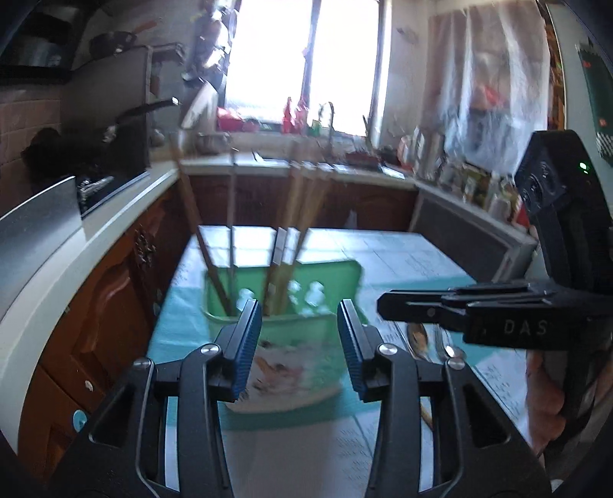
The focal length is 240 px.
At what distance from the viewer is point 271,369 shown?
17.8 centimetres

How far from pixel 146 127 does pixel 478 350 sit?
3.634 ft

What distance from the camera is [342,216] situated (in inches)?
42.81

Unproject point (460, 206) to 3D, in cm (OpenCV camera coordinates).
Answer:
(74.7, -17.9, 92.4)

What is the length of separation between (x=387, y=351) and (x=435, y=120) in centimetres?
201.4

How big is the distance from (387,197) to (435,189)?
31.0 centimetres

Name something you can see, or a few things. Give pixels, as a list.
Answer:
- green plastic utensil holder (283,299)
- white kitchen counter (76,268)

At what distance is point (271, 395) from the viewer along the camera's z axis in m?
0.196

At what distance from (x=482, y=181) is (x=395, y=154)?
2.280 feet

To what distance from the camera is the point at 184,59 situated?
760mm

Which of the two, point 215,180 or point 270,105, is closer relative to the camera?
point 215,180

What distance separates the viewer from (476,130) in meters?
1.129

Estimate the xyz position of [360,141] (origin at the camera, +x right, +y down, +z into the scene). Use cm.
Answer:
(45.9, -80.9, 170.0)

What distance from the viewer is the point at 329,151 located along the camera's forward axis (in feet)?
4.748

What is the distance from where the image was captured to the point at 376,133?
1.725m

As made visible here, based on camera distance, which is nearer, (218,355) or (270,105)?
(218,355)

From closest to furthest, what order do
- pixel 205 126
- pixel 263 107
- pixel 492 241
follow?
pixel 492 241 → pixel 205 126 → pixel 263 107

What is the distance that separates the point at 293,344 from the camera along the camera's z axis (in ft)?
0.559
